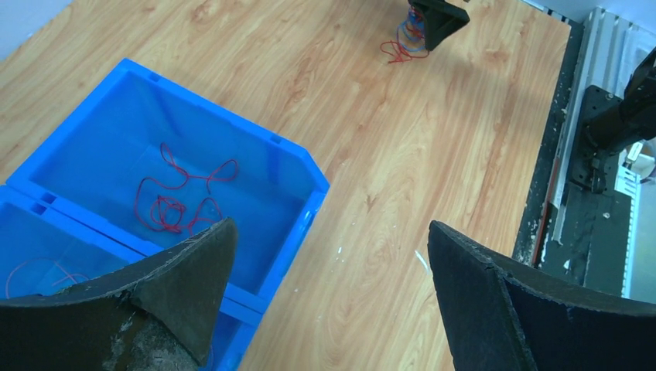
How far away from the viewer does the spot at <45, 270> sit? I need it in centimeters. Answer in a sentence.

The spot at <45, 270> lies at roughly 33.8 centimetres from the camera.

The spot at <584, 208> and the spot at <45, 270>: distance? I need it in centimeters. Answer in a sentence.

The spot at <45, 270> lies at a distance from the spot at <584, 208> of about 68.1 centimetres.

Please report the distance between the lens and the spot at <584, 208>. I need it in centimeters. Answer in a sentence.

The distance from the camera to the spot at <584, 208> is 48.5 centimetres.

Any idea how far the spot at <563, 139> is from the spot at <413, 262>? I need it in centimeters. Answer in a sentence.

Measured point to point, the spot at <563, 139> and the spot at <413, 262> are 33.5 centimetres apart.

